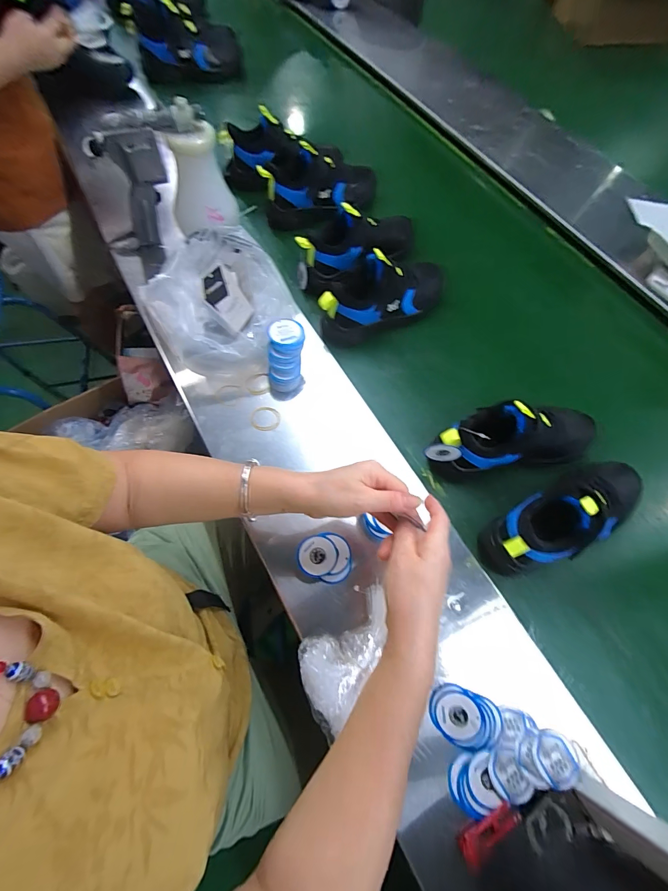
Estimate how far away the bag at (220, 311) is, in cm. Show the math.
Opposite edges: (169, 258), (266, 371)
True span parallel to the image plane ≈ 23.2 cm
Span in pixels = √((266 - 169)² + (371 - 258)²) = 149 px
Focal length ≈ 370 px
Distance from the camera = focal length × true span / span in pixels = 370 × 23.2 / 149 = 57.6 cm
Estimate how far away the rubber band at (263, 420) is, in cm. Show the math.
Opposite edges: (250, 419), (281, 419)
True span parallel to the image plane ≈ 4.6 cm
Span in pixels = 281 - 250 = 31 px
Distance from the camera = focal length × true span / span in pixels = 370 × 4.6 / 31 = 54.9 cm
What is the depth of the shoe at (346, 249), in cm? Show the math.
Opposite edges: (297, 272), (412, 221)
True span parallel to the image plane ≈ 22.7 cm
Span in pixels = √((412 - 297)² + (272 - 221)²) = 126 px
Distance from the camera = focal length × true span / span in pixels = 370 × 22.7 / 126 = 66.7 cm
